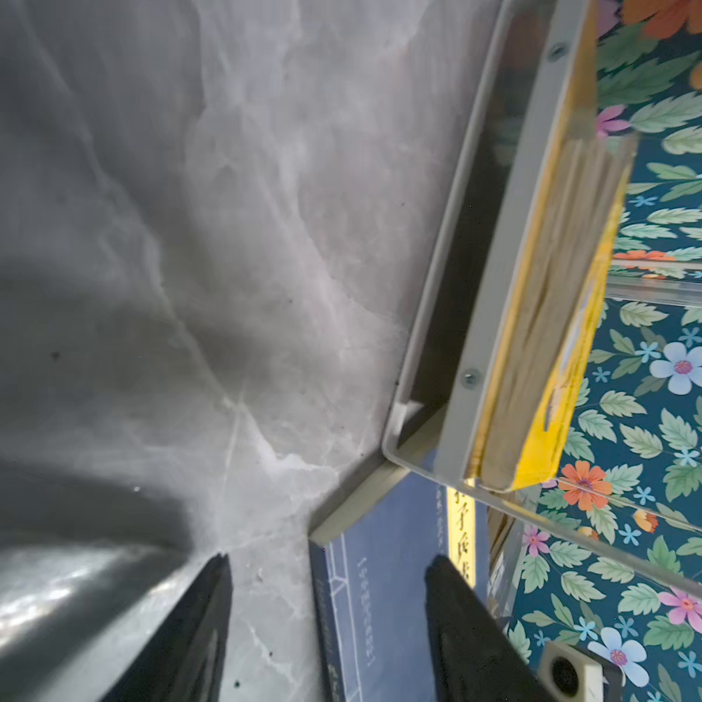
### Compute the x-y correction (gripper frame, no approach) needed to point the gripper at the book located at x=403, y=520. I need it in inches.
Right by 1.1 in, down by 1.7 in

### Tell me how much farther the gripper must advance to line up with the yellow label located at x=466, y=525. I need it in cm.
9.1 cm

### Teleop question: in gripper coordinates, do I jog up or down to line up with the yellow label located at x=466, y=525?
Down

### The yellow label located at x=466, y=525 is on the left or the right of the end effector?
Right

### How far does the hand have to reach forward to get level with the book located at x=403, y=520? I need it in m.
0.054 m

